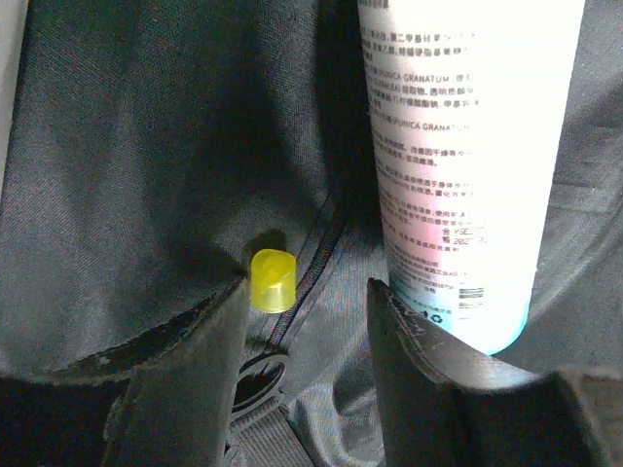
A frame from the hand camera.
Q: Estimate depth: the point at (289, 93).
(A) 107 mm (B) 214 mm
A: A
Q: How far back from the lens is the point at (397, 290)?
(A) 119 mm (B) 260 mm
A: A
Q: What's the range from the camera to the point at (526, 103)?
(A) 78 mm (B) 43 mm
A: A
